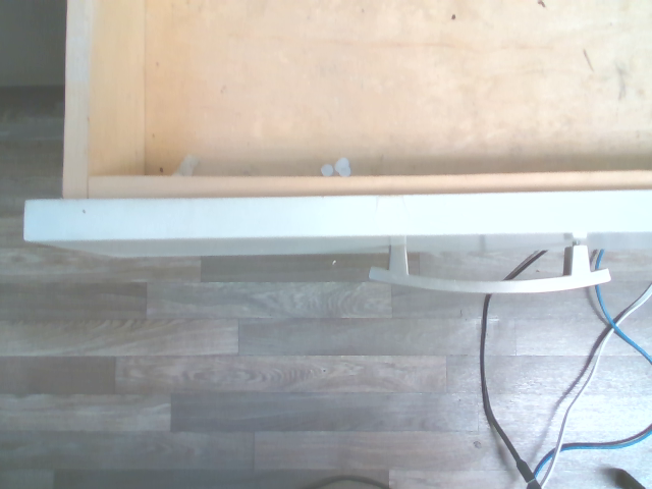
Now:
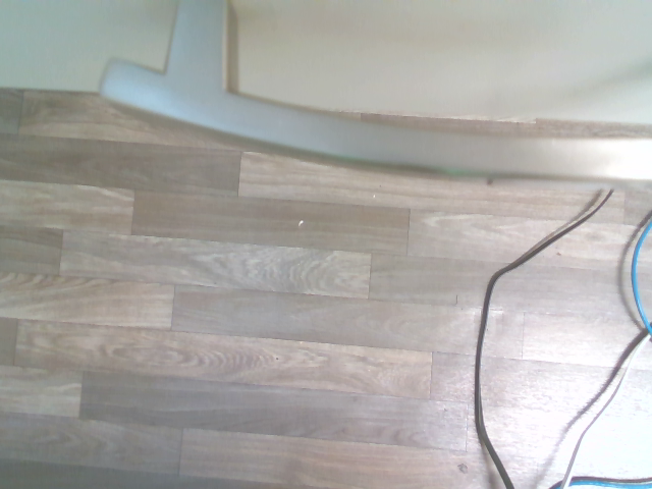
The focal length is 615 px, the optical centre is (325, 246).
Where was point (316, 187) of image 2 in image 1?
hidden
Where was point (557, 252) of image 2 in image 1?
[536, 269]
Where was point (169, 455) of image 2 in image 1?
[245, 455]
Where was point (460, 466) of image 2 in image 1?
[475, 443]
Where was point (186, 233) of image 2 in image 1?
[244, 277]
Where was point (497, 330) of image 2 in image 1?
[495, 334]
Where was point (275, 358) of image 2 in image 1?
[322, 370]
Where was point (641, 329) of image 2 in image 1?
[606, 324]
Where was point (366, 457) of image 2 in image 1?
[401, 443]
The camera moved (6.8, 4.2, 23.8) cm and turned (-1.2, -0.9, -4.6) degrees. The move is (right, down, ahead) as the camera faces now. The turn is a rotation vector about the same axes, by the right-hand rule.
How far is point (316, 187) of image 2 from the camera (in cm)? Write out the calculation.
Same point in image 1: hidden, so can't triangulate
Depth ≈ 88.7 cm
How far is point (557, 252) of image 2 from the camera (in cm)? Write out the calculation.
Same point in image 1: (536, 269)
Lens distortion: small
Corrected for the turn = (536, 269) rotated by (1.2, 0.9, 4.6) degrees = (545, 274)
Shift in y = 274 - 252 = 22 px
Pixels from centre = 274 - 246 = 28 px
Depth = (focal length · move down - pixels from centre · move ahead) / shift = (615 · 4.2 - 28 · 23.8) / 22 = (2583 - 666.4) / 22 = 1916.6 / 22 = 87.1 cm
